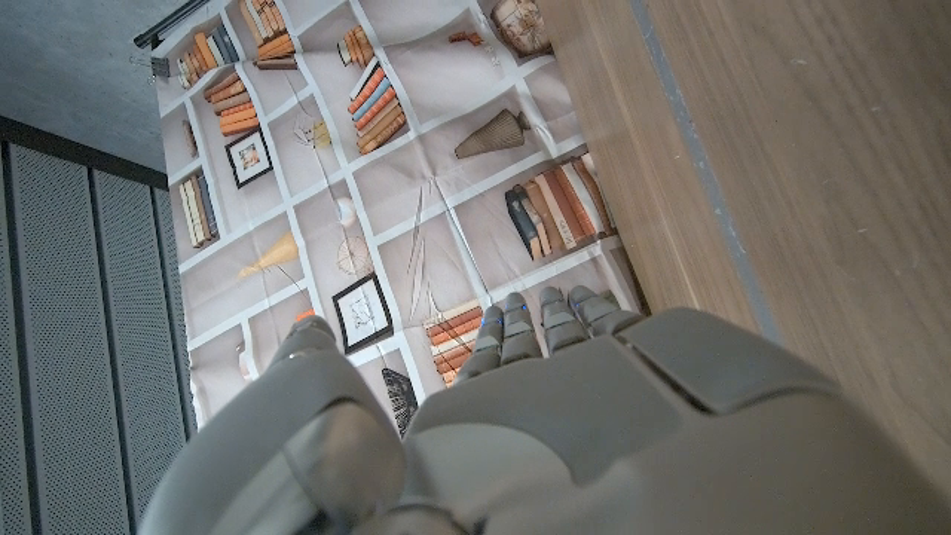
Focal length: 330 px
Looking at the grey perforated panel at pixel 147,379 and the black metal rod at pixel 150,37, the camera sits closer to the black metal rod.
